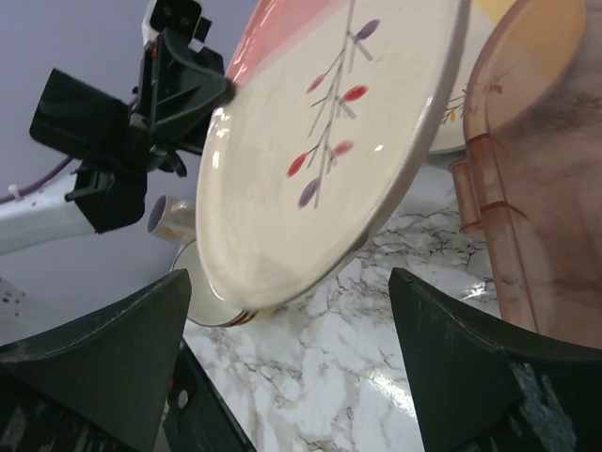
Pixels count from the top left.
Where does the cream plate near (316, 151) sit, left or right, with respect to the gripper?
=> right
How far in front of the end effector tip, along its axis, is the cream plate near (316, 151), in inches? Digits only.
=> 1.7
